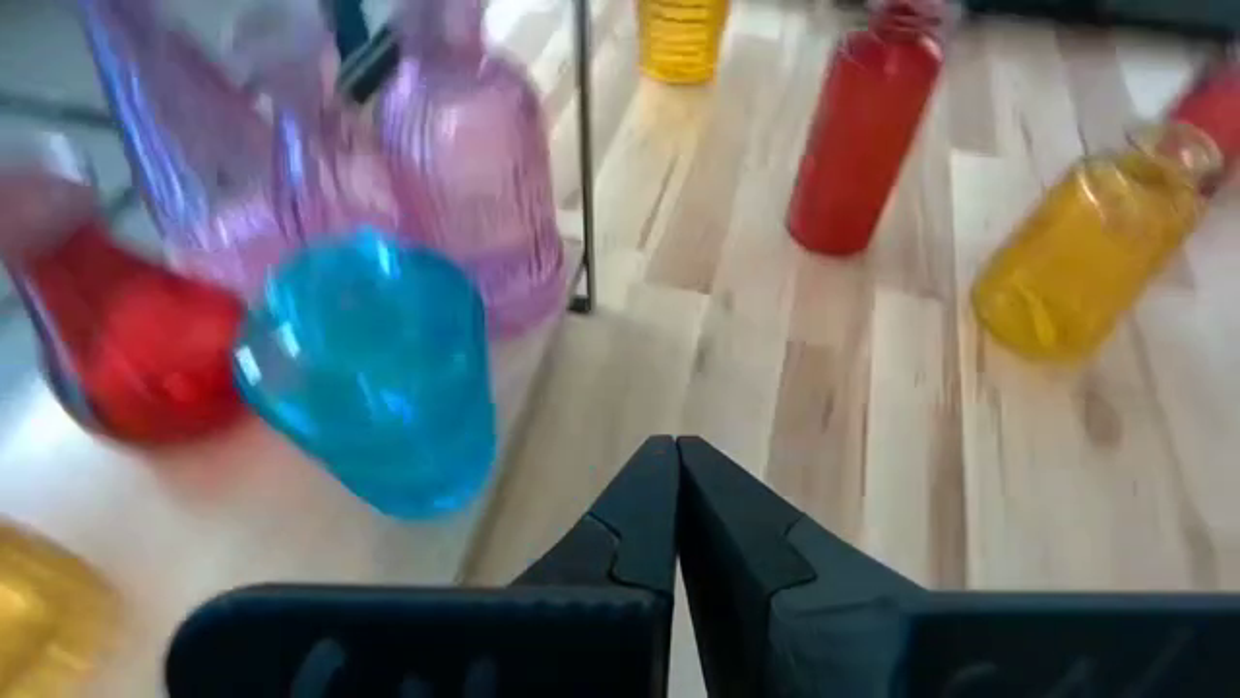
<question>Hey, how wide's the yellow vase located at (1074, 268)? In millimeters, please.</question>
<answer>56mm</answer>
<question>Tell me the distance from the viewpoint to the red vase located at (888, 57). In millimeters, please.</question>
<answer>276mm</answer>
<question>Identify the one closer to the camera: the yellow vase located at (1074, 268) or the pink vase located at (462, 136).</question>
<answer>The pink vase</answer>
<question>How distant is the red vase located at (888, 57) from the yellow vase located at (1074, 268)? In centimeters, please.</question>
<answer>12.6cm</answer>
